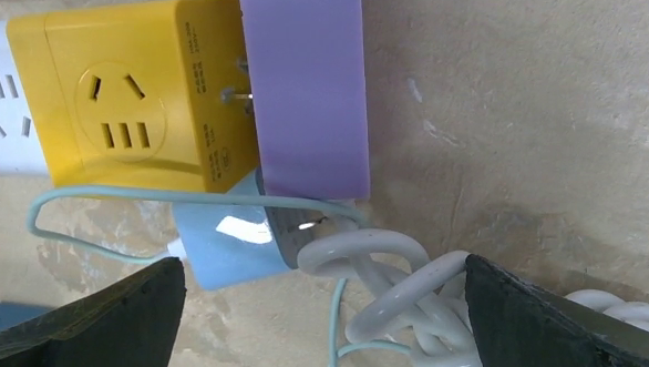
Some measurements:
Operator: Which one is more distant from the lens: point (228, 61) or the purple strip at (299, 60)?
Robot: point (228, 61)
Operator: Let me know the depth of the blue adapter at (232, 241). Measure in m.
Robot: 0.181 metres
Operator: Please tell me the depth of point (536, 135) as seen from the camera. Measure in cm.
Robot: 16.0 centimetres
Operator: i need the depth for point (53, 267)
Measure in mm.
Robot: 266 millimetres
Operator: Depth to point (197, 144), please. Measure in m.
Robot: 0.139 metres
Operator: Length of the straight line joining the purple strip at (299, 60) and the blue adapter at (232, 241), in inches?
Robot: 3.3 inches
